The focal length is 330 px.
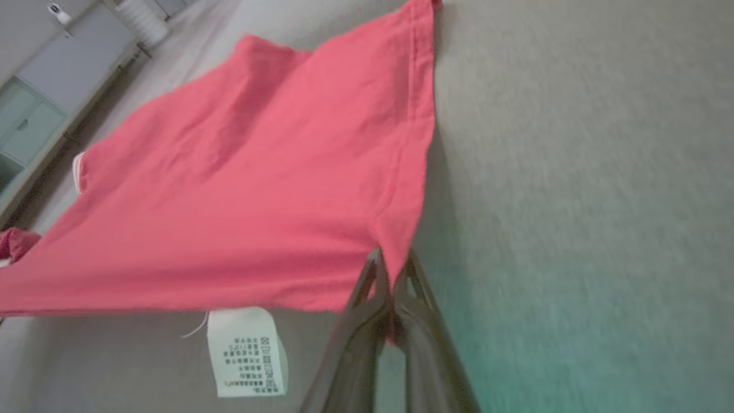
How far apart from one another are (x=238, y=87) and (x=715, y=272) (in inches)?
13.37

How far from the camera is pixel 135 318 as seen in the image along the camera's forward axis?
23.7 cm

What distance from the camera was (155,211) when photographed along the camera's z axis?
24.7cm

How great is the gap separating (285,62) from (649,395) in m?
0.36

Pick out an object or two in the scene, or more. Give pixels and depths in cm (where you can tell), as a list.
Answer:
- shirt (261, 157): 24.7 cm
- white care label (247, 350)

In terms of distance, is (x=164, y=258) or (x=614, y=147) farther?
(x=164, y=258)

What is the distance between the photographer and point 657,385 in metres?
0.10

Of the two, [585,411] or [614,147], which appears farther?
[614,147]

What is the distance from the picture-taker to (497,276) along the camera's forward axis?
5.42 inches

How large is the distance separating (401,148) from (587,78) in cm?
10.7

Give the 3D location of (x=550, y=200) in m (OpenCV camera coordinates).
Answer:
(0.083, -0.003, 0.144)

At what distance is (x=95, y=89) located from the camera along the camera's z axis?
232.9 centimetres

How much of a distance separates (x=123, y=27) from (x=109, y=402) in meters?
3.36

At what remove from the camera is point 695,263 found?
4.27 inches

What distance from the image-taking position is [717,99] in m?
0.14

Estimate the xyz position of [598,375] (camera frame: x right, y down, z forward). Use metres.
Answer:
(0.082, 0.060, 0.106)

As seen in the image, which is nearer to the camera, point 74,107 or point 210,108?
point 210,108

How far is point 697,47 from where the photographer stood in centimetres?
15.4
